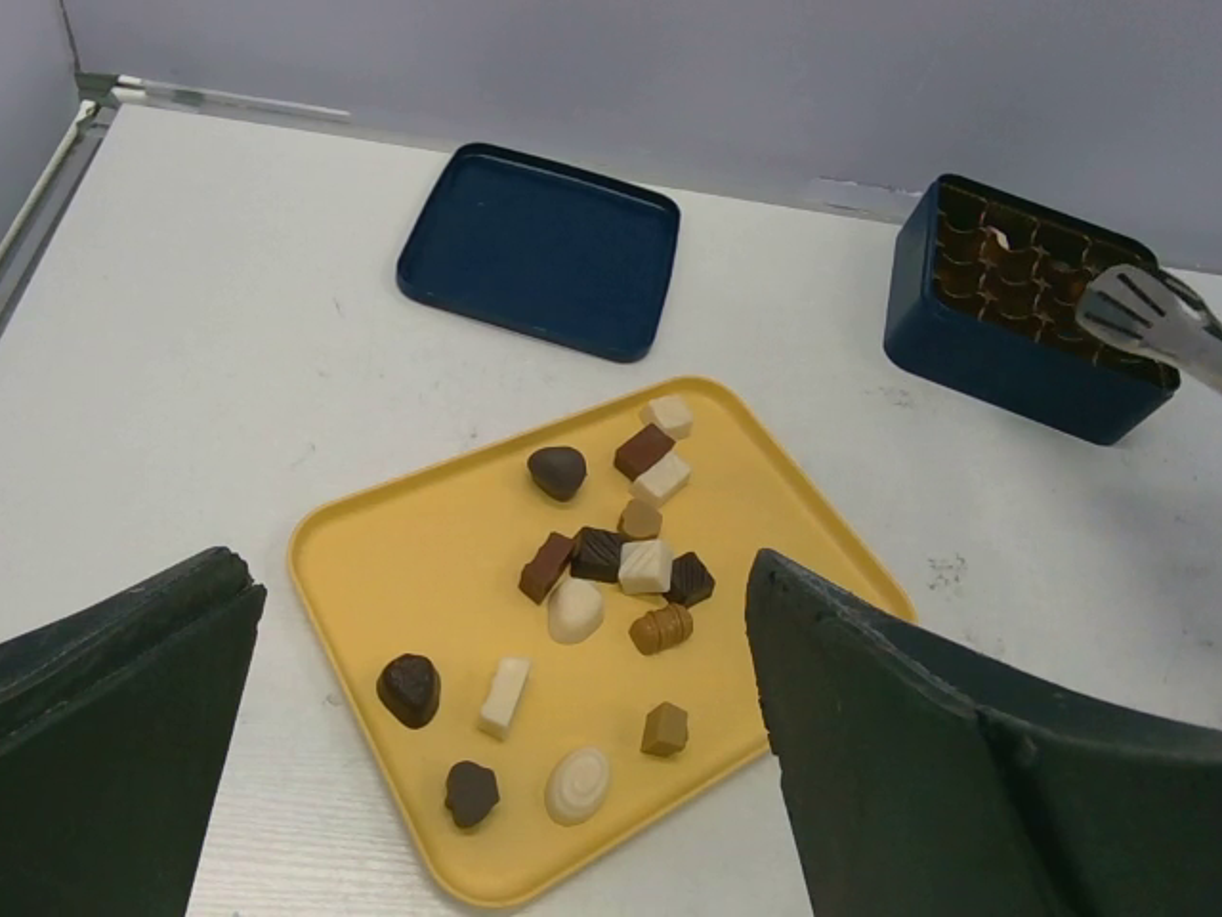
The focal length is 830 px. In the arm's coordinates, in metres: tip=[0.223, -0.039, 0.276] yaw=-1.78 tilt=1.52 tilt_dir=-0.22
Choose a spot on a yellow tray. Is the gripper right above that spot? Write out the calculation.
Yellow tray: at (409, 554)
Spot straight below the gripper: (404, 862)
Offset right in the image ≈ -0.012 m
Offset up in the image ≈ 0.154 m
Image right, in the arm's axes = (cos(yaw), sin(yaw)) = (cos(-1.78), sin(-1.78)) = (-0.208, -0.978)
Image up, in the arm's axes = (-sin(yaw), cos(yaw)) = (0.978, -0.208)
Move = offset right × image right + offset up × image up = -0.012 × (-0.208, -0.978) + 0.154 × (0.978, -0.208) = (0.153, -0.020) m
New position = tip + move = (0.223, -0.039) + (0.153, -0.020) = (0.376, -0.059) m
Length of the move = √(0.153² + (-0.020)²) = 0.154 m
Lined up (within 0.02 m)? 0.154 ≥ 0.02, so no
